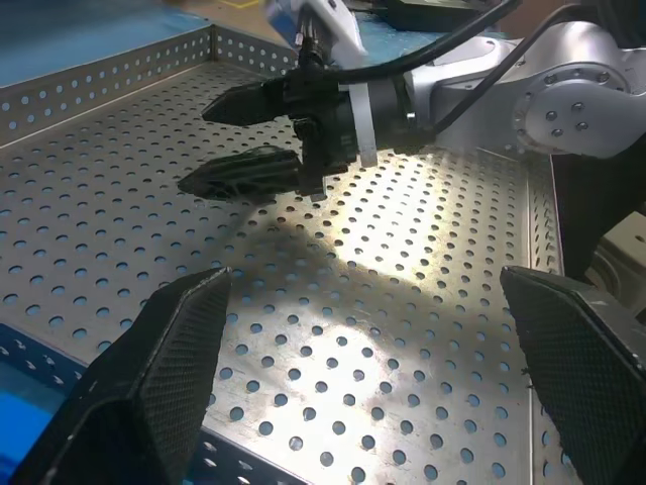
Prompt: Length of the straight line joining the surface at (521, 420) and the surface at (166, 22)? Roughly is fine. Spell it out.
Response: sixty-eight centimetres

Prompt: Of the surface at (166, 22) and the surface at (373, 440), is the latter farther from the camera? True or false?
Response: false

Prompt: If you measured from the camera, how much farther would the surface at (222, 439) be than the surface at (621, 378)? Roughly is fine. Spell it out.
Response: nine centimetres

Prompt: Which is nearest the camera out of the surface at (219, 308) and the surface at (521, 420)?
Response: the surface at (219, 308)

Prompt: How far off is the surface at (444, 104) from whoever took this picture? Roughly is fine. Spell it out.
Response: twenty-three centimetres

